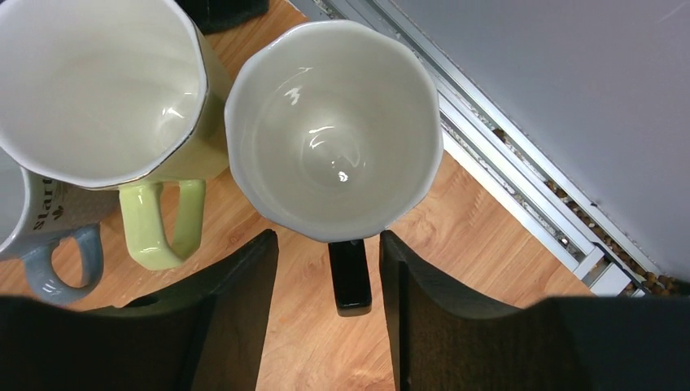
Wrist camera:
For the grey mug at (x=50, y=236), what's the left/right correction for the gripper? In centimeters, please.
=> left: 13.8 centimeters
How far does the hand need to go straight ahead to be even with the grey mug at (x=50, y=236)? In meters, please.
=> roughly 0.012 meters
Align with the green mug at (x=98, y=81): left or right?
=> left
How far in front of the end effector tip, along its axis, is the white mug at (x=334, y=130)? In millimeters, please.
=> roughly 25 millimeters
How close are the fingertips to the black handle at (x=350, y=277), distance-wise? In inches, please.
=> roughly 0.7 inches
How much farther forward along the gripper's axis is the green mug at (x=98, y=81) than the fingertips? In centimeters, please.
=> roughly 7.1 centimeters
